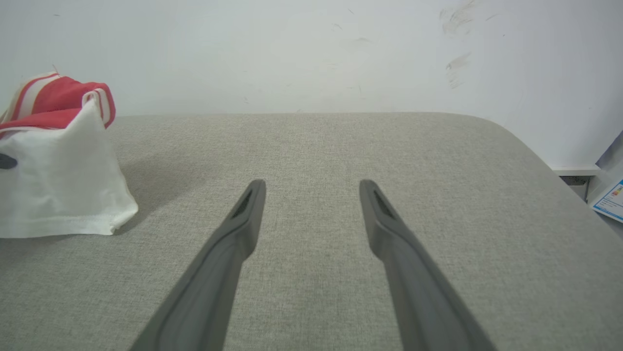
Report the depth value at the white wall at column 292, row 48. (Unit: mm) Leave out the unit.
494
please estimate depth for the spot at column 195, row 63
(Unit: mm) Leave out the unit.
520
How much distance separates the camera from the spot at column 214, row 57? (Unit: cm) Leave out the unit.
51.2
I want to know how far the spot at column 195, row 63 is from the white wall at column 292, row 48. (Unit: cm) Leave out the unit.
22.0
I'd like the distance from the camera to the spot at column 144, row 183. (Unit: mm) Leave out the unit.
257
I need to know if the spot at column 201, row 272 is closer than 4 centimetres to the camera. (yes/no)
No
